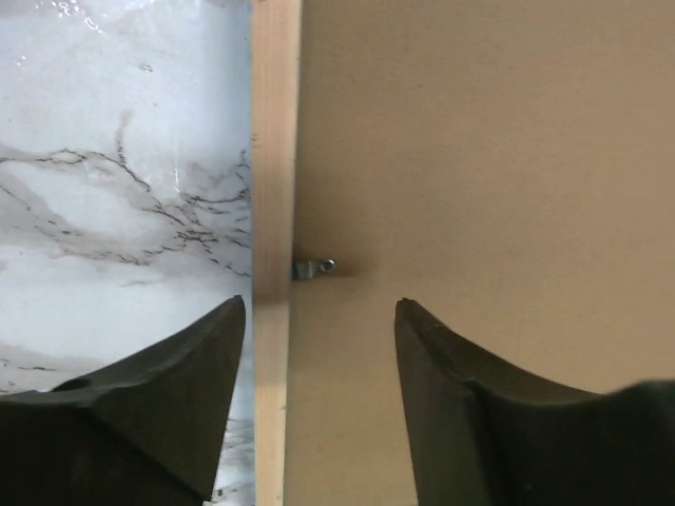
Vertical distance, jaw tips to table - 0.03 m
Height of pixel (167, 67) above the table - 0.00 m
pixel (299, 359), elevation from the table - 0.00 m
